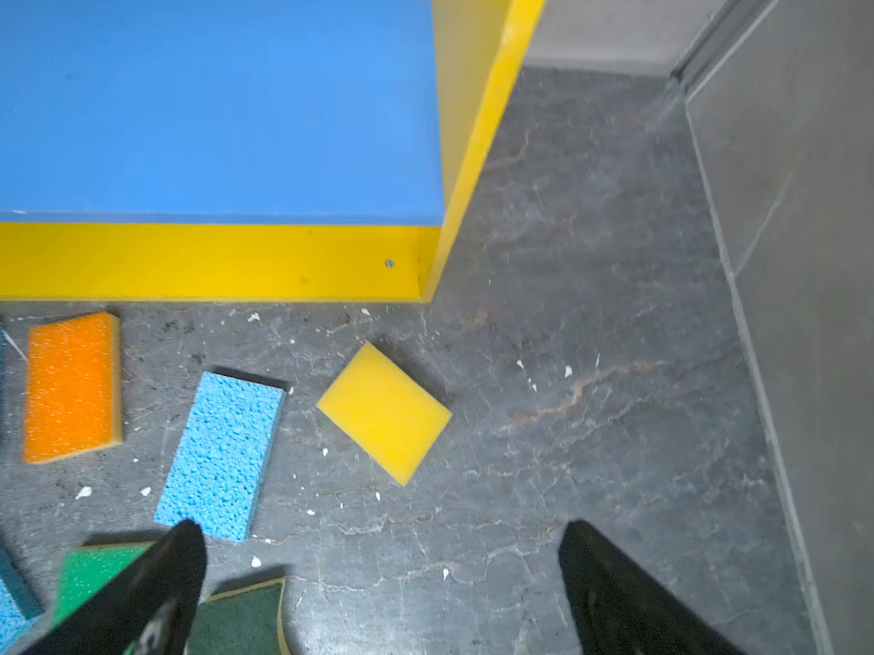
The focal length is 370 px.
As the wrist camera sees it, which direction, right or left, takes the gripper away from contact with the scourer at (x=223, y=449)?
Answer: right
From which side of the photo should a sideways-moving cover start so that the orange sponge at (x=72, y=368) stays visible longer than the scourer at (x=223, y=449), right or left?
Answer: right
Which side of the yellow sponge at (x=377, y=405), right or left in the camera view, faces away from the orange sponge at (x=72, y=368)?
Answer: right
